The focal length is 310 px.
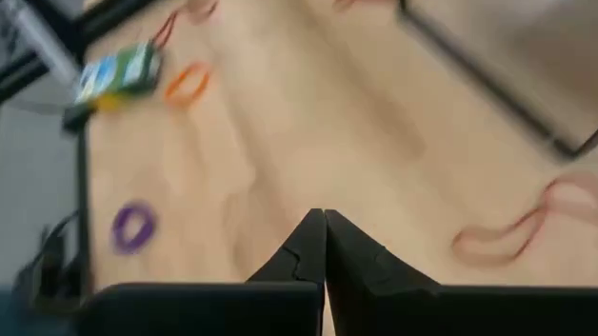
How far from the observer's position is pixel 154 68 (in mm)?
407

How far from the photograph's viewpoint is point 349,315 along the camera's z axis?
7.0cm

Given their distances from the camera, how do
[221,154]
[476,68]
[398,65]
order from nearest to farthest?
[476,68] → [398,65] → [221,154]

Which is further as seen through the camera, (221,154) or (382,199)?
(221,154)

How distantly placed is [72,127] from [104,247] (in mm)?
214

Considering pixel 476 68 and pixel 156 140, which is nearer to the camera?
pixel 476 68

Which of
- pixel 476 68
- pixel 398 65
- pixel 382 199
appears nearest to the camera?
pixel 382 199

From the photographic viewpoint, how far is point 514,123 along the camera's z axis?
23.4cm

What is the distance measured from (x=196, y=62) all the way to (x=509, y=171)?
36.5 centimetres

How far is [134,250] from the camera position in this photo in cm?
30.1

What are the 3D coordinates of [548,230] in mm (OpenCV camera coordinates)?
(162, 41, 198)

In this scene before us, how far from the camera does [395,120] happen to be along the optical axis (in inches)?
10.60

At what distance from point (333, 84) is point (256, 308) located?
296 millimetres

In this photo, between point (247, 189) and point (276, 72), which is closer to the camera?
point (247, 189)

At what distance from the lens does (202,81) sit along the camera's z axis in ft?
1.24

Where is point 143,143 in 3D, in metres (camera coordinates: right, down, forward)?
(-0.187, -0.030, 0.367)

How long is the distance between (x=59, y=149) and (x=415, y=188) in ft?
1.50

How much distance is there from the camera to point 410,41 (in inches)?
11.83

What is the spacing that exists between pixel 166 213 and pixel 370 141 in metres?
0.21

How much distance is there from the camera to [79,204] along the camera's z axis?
358 mm

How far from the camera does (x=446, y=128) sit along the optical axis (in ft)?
0.82

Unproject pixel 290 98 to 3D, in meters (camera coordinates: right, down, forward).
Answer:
(-0.008, -0.072, 0.320)

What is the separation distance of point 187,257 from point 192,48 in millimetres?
283
